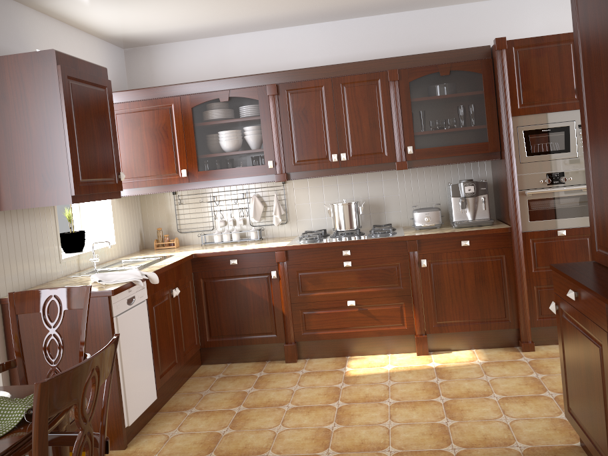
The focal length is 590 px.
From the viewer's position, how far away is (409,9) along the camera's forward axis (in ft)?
14.2

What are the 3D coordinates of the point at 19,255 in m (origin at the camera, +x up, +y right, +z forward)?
(-0.14, -1.54, 3.23)

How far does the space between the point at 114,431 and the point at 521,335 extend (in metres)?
2.54

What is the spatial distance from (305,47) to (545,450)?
321 cm

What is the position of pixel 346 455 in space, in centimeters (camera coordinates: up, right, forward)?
(-103, 19, 274)

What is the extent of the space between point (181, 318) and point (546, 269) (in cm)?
242

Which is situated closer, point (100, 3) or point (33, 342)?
point (33, 342)

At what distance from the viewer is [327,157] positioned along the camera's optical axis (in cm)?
412

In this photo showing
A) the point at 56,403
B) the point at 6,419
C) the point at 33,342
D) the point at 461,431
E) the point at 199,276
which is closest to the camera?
the point at 56,403

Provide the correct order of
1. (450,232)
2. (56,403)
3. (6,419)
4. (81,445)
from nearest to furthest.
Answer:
1. (56,403)
2. (81,445)
3. (6,419)
4. (450,232)

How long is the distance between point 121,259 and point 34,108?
1.57m

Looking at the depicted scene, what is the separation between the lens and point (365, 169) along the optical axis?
411 cm

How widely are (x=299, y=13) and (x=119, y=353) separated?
102 inches

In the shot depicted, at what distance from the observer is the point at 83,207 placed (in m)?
4.34

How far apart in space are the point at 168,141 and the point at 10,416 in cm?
301

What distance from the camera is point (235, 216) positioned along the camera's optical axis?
4.72 m

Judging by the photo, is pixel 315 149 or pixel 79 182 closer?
pixel 79 182

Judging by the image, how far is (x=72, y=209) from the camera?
4.32 m

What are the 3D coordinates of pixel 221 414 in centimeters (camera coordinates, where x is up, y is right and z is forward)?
(-104, -46, 337)

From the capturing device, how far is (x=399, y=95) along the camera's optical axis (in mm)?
3990

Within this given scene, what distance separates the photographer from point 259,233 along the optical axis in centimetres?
457

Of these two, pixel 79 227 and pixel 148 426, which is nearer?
pixel 148 426

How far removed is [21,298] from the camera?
7.76 ft
